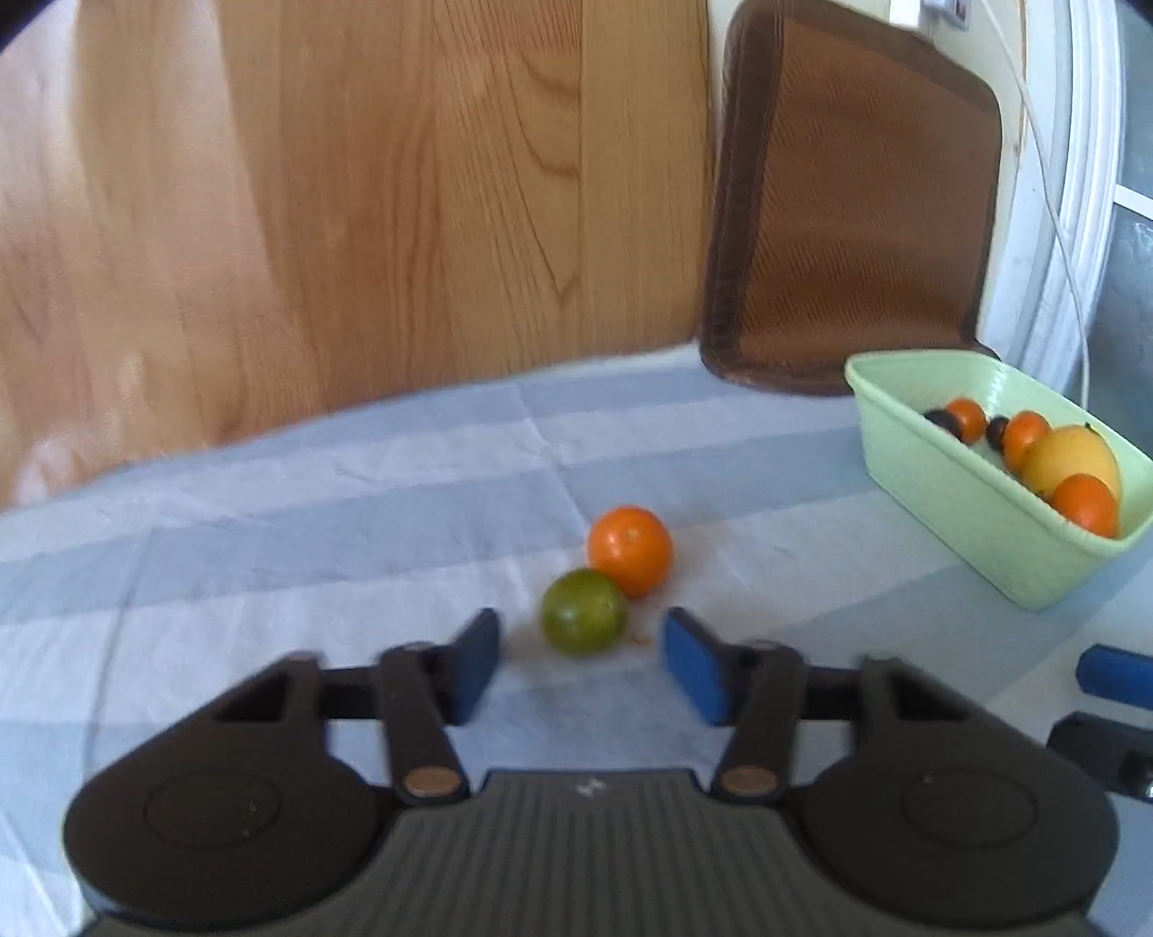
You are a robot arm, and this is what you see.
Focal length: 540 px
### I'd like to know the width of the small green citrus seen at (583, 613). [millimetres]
27 mm

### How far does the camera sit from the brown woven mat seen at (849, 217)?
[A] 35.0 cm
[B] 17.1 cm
[A] 35.0 cm

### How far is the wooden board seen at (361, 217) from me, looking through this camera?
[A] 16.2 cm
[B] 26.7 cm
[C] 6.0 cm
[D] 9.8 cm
[B] 26.7 cm

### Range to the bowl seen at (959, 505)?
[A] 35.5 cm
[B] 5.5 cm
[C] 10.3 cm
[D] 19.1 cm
[D] 19.1 cm

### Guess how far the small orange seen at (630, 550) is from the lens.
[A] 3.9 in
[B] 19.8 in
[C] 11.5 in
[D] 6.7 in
[D] 6.7 in

